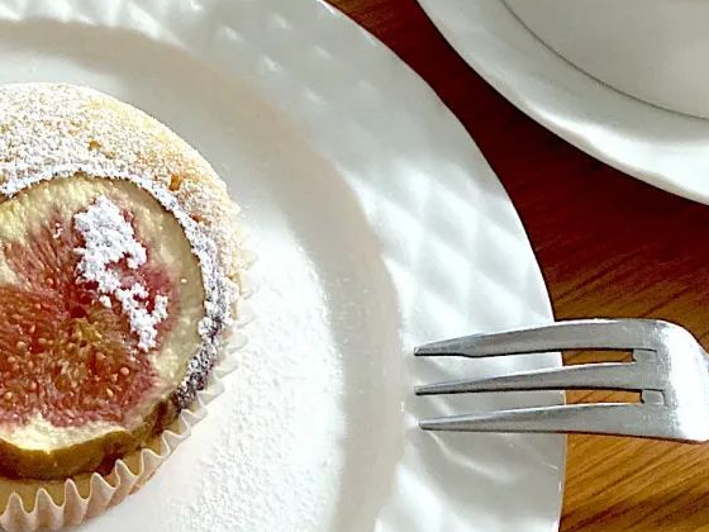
1. What distance is the sliced fig at (62,331) from the camera at, in mm? Answer in JSON.
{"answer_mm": 311}
2. How far does the camera sit from the spot at (90,61), in mm? Answer in JSON.
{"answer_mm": 375}
3. 400 millimetres — is the fork tine at (553,338) closer than that to the camera? Answer in JSON.
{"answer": true}
